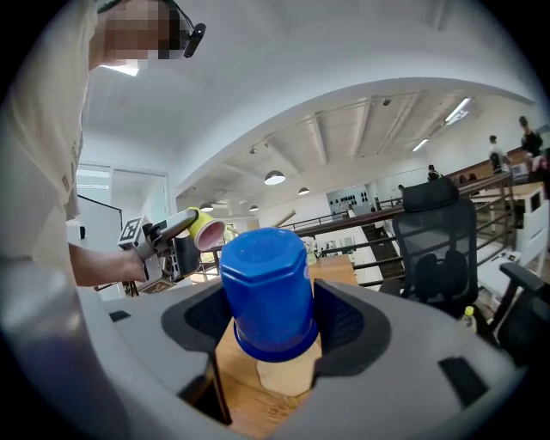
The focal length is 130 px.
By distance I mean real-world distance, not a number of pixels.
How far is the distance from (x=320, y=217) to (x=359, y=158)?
377.7 centimetres

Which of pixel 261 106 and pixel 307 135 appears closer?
pixel 261 106

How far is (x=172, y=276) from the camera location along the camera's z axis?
20.8 cm

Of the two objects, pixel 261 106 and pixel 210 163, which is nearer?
pixel 261 106

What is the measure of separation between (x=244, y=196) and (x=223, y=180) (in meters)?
1.676

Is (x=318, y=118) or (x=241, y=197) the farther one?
(x=241, y=197)

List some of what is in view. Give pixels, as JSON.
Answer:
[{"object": "blue cup", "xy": [264, 287]}]

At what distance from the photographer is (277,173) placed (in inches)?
117.11

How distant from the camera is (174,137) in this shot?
6.594 ft

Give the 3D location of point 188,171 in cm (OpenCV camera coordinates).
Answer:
(-146.3, -75.5, 185.0)

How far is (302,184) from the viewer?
7015 mm

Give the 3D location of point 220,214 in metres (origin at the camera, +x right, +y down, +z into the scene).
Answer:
(-2.701, -0.117, 5.926)

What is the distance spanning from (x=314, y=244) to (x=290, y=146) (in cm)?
457.6

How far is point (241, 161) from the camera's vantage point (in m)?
4.555

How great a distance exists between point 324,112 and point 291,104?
102.59 inches

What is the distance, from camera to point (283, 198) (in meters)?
7.508

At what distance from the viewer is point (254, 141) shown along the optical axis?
1496mm

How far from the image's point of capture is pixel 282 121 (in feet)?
4.086
